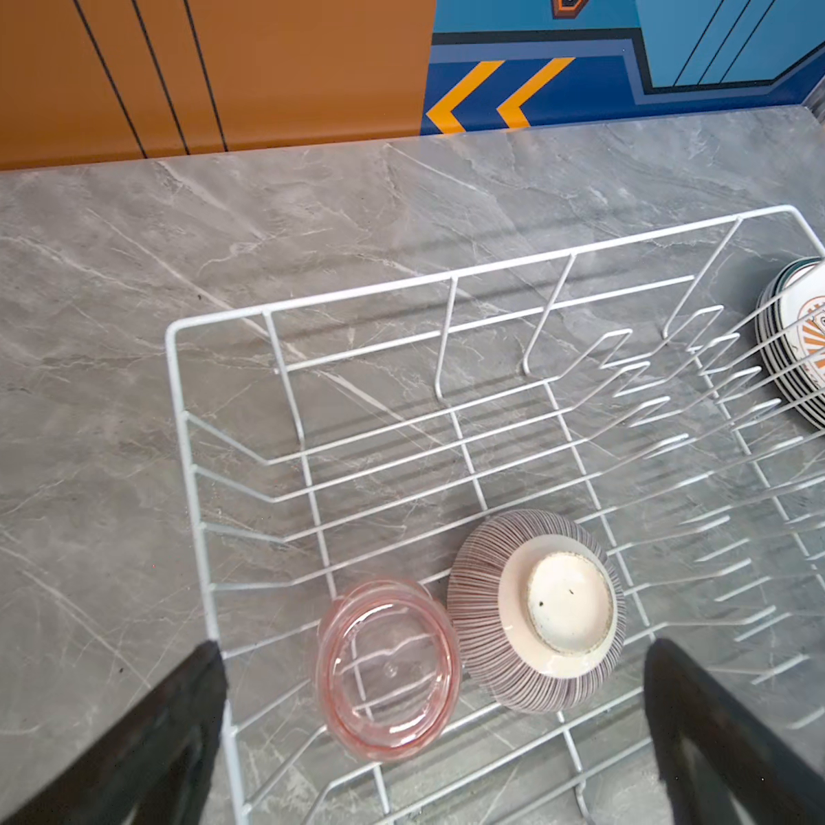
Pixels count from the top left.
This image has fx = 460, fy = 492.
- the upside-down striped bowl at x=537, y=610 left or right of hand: Right
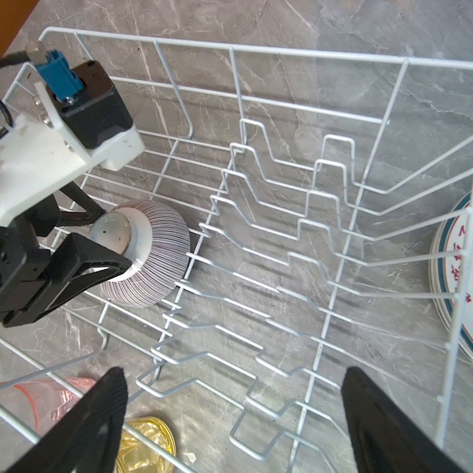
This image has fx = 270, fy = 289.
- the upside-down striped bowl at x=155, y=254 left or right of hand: Left
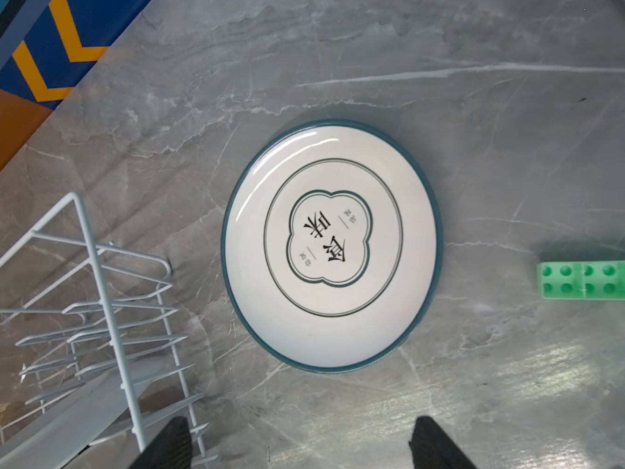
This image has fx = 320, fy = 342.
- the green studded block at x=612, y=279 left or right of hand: Right
